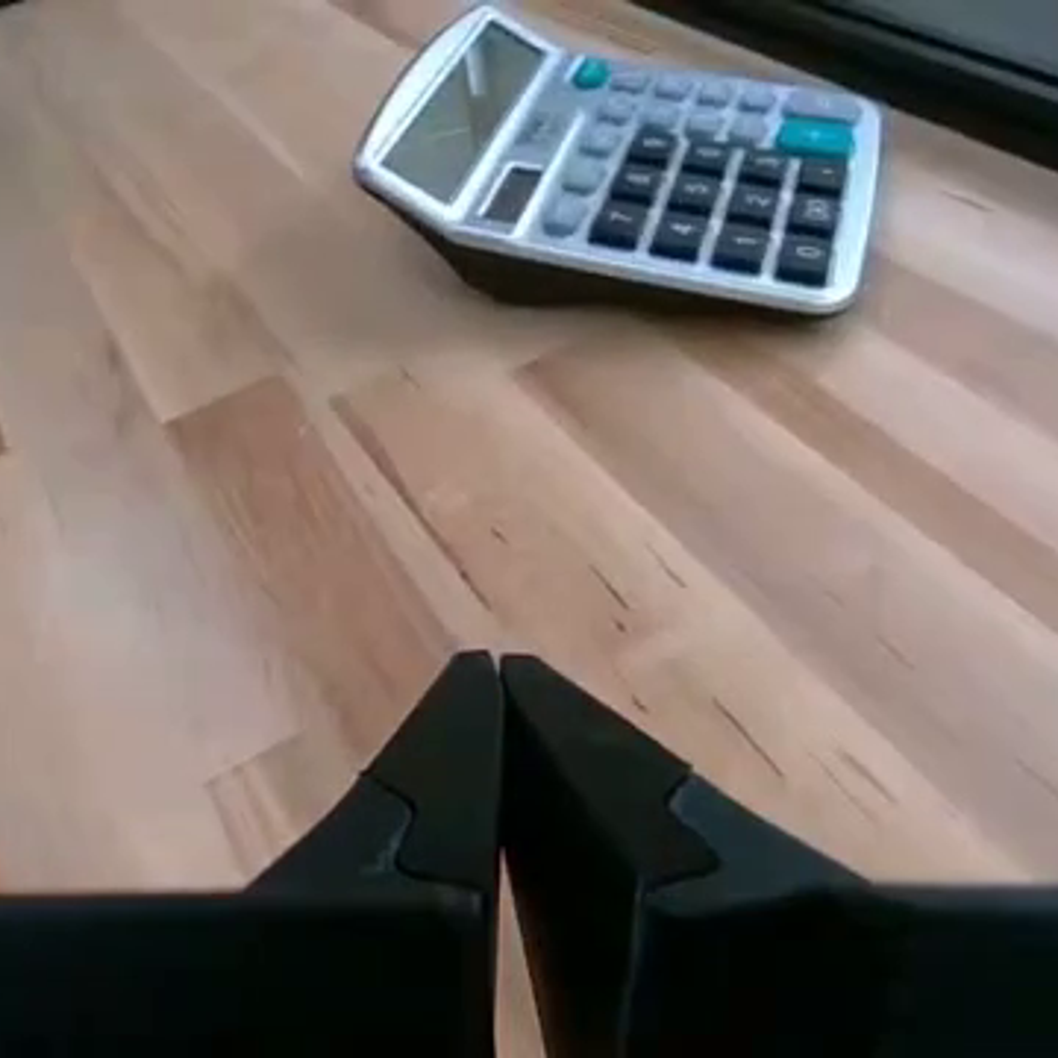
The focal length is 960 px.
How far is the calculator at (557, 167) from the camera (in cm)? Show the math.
Physical size ≈ 14.5 cm
Edge pixels: (373, 122), (865, 242)
Size in pixels = √((865 − 373)² + (242 − 122)²) = 506 px
Depth = focal length × physical size ÷ size in pixels = 960 × 14.5 ÷ 506 = 27.5 cm
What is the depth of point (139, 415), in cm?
28.4
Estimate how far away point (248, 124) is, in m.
0.413
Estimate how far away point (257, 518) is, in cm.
24.7
